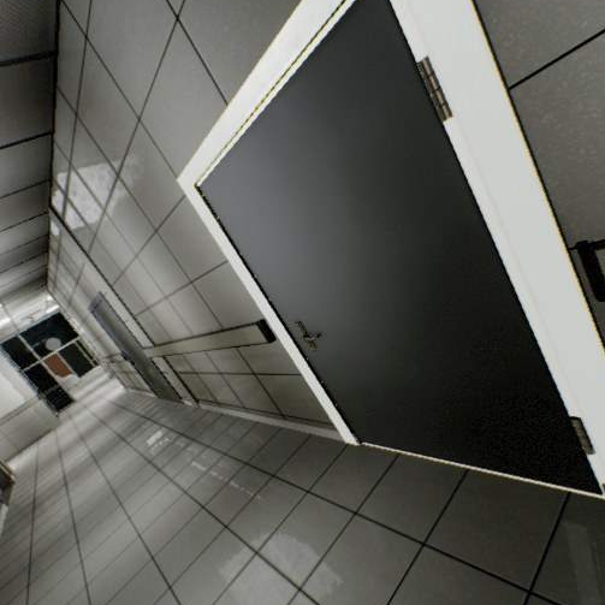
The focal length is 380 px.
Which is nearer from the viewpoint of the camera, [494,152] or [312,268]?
[494,152]

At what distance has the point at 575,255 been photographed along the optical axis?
1161mm

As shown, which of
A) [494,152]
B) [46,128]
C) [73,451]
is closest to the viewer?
[494,152]

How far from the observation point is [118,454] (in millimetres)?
5828

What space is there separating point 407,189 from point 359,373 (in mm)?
1197

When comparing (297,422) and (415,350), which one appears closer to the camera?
(415,350)

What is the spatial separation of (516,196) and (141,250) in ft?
10.9

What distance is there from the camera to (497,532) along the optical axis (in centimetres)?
165

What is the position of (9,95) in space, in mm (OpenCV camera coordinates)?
(-1986, -1388, 2754)

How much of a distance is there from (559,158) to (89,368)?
3061 cm

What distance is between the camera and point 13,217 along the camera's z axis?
4627mm

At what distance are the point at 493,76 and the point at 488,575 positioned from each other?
1806 millimetres

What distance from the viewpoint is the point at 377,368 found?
212 centimetres

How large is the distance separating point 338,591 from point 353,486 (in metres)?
0.67

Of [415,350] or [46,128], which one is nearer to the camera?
[415,350]

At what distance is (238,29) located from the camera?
5.20 feet

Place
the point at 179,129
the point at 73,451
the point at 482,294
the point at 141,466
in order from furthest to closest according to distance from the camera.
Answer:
the point at 73,451, the point at 141,466, the point at 179,129, the point at 482,294

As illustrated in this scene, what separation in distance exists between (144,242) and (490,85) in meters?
3.10

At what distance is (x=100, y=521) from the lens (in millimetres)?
4003

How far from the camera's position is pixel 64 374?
25.9 m

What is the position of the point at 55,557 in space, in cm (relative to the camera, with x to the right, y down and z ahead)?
(-253, 263, 380)

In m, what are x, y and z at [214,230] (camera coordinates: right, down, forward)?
(-0.56, -0.45, 2.50)

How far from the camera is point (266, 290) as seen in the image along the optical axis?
8.16 ft
